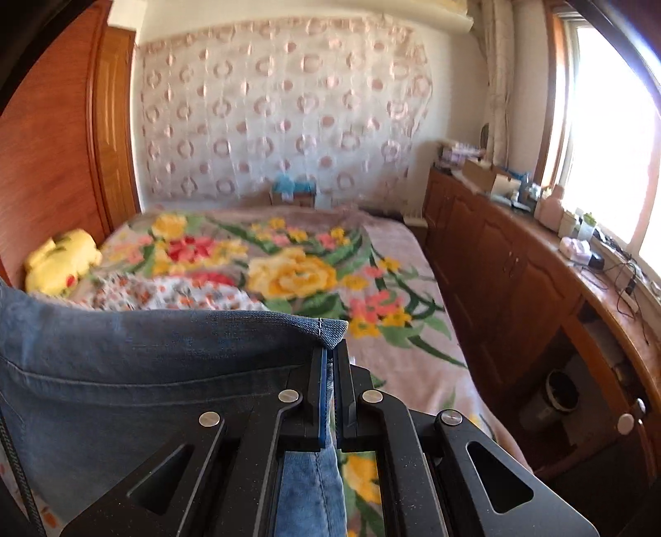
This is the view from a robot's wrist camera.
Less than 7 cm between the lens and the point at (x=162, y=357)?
no
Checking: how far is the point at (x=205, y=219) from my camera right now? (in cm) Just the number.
106.6
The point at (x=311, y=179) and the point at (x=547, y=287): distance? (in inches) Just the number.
62.9
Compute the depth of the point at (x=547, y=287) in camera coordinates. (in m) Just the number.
0.721
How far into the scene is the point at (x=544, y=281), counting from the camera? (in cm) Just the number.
73.6
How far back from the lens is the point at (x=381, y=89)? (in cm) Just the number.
134.9
